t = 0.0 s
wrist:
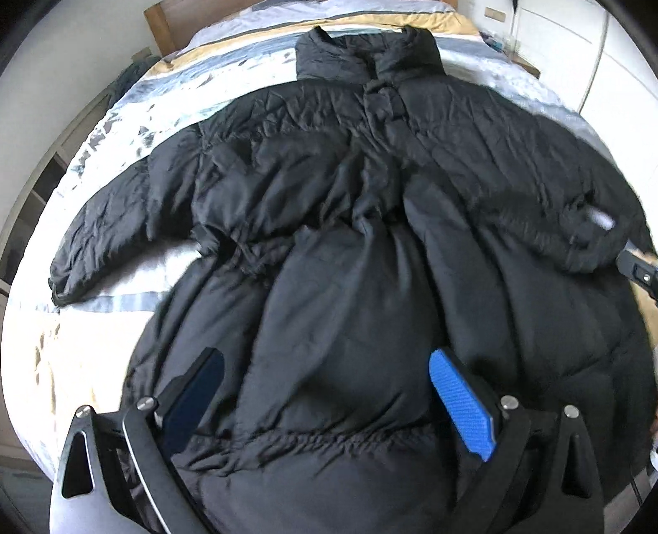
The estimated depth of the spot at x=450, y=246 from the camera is 0.160 m.
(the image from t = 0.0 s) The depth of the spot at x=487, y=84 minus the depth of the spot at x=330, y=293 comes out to 0.254 m.
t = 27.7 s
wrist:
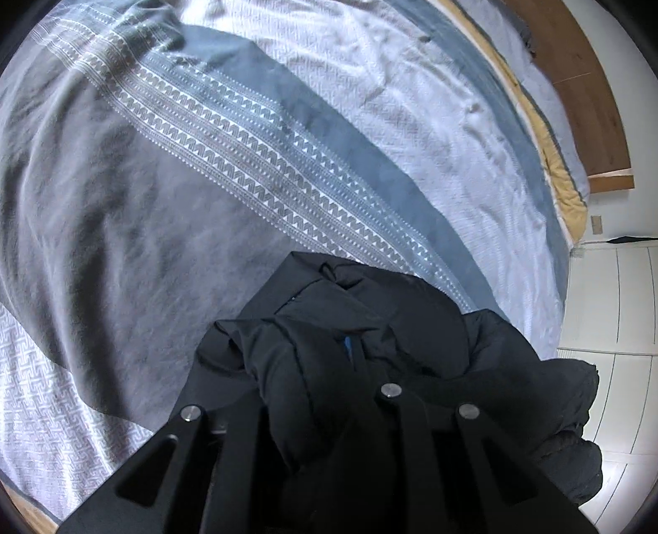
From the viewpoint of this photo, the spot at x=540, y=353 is 0.444 m away.
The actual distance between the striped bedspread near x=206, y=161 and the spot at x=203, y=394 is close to 0.128 m.
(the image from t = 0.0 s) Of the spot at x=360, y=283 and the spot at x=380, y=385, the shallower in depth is the spot at x=380, y=385.
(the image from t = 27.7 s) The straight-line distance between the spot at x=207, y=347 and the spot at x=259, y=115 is 0.146 m.
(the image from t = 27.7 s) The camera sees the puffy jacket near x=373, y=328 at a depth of 0.131 m.
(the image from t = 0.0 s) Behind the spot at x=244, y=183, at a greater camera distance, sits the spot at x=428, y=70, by 0.130 m.
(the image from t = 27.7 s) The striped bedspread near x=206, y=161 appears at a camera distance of 0.129 m.
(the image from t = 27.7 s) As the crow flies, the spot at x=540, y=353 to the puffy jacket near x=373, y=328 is 0.613 m.
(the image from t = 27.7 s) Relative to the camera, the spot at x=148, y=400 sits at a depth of 0.105 m.
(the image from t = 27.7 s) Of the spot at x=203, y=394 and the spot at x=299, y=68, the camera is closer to the spot at x=203, y=394.
